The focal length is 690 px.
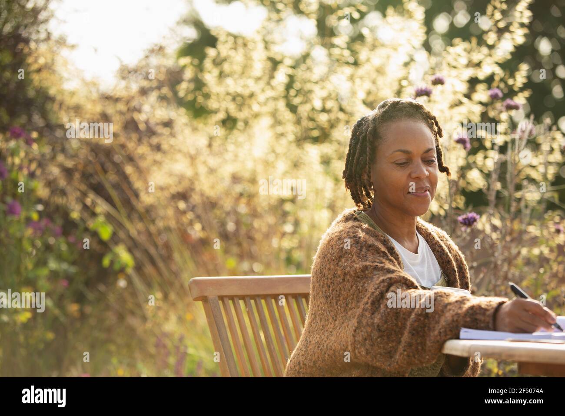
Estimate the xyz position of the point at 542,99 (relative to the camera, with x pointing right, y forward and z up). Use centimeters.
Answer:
(390, 1038, 163)

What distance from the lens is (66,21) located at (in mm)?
4621

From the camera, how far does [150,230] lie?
4848 mm

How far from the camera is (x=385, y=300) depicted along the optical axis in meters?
1.51

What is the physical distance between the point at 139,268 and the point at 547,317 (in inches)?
172

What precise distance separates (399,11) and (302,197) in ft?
4.33

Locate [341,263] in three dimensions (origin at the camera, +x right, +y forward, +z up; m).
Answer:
(0.14, 1.67, -0.13)

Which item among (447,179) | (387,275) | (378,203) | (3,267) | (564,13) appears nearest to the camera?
(387,275)

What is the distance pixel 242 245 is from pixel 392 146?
10.3 ft

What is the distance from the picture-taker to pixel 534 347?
4.23ft

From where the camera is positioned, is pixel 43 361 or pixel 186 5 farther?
pixel 186 5

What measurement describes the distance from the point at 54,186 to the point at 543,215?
312 cm

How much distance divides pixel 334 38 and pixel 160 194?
1.52 m

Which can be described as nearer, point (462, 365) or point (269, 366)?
point (462, 365)

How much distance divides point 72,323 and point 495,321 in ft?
13.9

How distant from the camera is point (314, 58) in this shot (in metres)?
4.41

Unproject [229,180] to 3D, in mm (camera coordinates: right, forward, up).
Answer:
(-361, 4684, 184)

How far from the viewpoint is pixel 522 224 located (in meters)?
3.18

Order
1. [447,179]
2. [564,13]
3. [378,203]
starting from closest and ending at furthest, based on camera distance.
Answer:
1. [378,203]
2. [447,179]
3. [564,13]

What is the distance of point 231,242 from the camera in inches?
193

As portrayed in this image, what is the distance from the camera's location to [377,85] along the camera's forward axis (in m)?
3.72

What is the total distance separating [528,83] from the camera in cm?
1063

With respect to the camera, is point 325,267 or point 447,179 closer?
point 325,267
